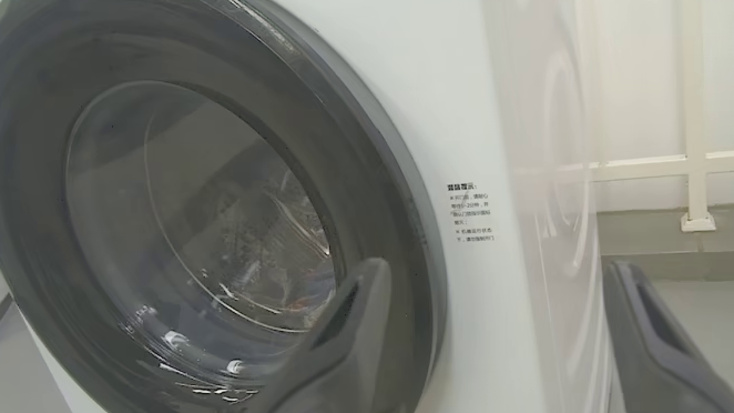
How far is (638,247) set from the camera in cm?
103.7

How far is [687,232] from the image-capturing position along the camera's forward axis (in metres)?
1.034

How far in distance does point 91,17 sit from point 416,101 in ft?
0.832

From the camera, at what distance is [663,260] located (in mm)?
1007

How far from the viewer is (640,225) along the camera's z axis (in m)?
1.107

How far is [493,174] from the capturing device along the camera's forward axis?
36.5 cm

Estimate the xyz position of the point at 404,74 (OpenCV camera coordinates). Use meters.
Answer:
(0.025, -0.089, 0.369)

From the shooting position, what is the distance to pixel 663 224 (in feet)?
3.576

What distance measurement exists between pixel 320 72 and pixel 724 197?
1096 mm

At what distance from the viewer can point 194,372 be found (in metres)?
0.580

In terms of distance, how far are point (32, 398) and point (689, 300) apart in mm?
1420

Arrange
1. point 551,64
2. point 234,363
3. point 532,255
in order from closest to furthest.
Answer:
point 532,255 < point 551,64 < point 234,363

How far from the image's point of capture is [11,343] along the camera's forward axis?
1.685 meters

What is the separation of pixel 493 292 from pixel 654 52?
33.47 inches

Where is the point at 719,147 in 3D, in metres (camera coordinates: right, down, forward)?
(0.728, -0.122, 1.009)

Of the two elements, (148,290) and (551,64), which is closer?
(551,64)

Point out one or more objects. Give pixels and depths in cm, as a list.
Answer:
- white railing (693,12): 91.0 cm

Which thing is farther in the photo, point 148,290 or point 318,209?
point 148,290
